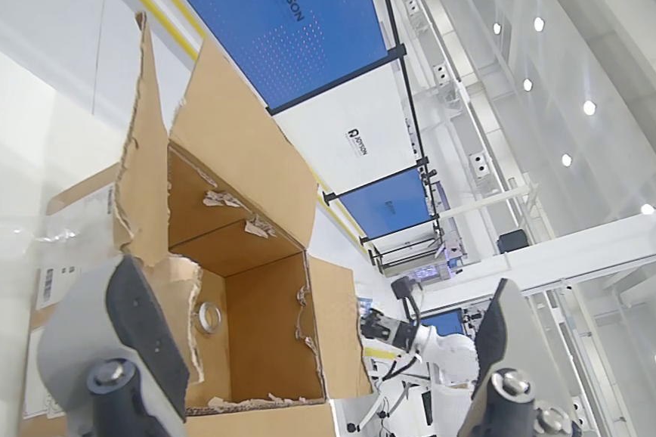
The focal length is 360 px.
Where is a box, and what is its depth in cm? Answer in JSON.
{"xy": [250, 291], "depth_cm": 60.2}
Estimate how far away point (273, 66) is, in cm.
235.0
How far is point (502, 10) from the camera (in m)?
7.524
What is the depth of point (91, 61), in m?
1.305
